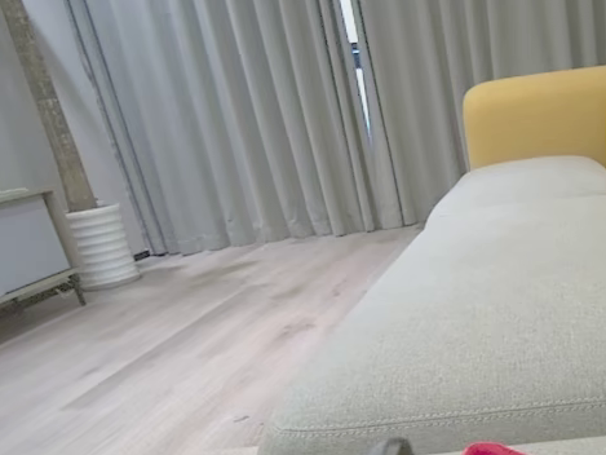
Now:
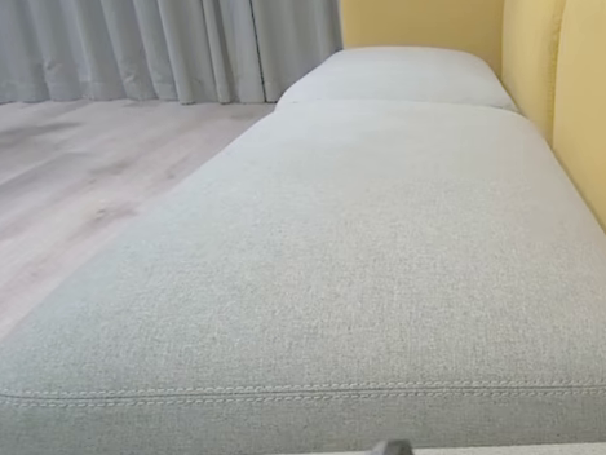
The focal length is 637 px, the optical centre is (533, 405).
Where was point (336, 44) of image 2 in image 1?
[462, 168]
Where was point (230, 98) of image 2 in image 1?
[375, 226]
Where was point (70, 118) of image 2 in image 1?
[249, 258]
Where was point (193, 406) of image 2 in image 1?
[431, 427]
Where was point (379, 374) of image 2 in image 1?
[569, 392]
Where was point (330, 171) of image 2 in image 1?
[494, 257]
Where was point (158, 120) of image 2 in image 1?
[319, 252]
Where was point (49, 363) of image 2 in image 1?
[324, 406]
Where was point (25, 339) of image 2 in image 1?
[302, 392]
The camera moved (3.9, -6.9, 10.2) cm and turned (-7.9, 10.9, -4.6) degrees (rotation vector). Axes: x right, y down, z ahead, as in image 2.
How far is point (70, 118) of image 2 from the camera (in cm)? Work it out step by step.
In image 1: (249, 258)
Lens distortion: too large to triangulate
Estimated depth ≈ 268.5 cm
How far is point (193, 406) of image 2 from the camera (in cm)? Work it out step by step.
In image 1: (431, 427)
Lens distortion: small
Corrected for the turn = (431, 427) rotated by (7.9, -10.9, 4.6) degrees = (302, 324)
Disparity in x = 302 - 193 = 109 px
Pixels from centre = 302 - 533 = -231 px
Depth = (focal length * move right - pixels from centre * move ahead) / disparity = (637 * 3.9 - (-231) * 10.2) / 109 = (2484.3 - (-2356.2)) / 109 = 4840.5 / 109 = 44.4 cm
